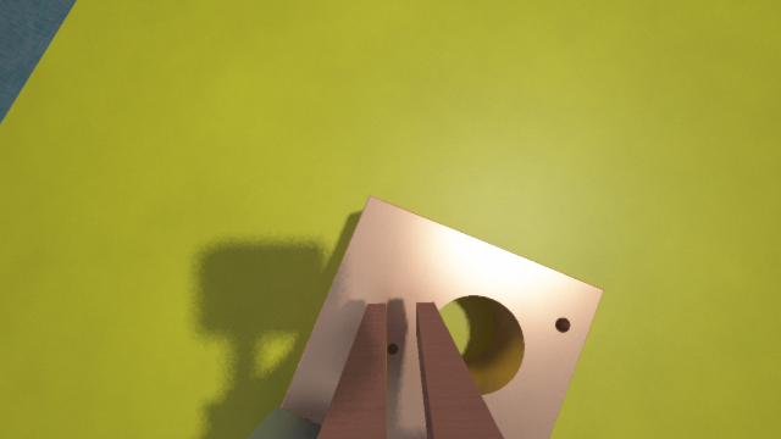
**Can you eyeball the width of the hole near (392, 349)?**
0.4 centimetres

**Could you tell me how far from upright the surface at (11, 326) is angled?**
90 degrees

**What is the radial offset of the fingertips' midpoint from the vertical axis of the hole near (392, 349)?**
1.6 centimetres

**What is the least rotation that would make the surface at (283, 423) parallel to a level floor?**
88 degrees

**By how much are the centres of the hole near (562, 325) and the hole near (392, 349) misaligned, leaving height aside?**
6.3 centimetres

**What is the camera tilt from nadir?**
5 degrees

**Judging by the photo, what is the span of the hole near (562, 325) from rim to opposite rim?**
0.6 centimetres

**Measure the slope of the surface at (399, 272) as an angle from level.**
0 degrees

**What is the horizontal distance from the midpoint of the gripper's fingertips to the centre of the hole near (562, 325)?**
6.0 centimetres

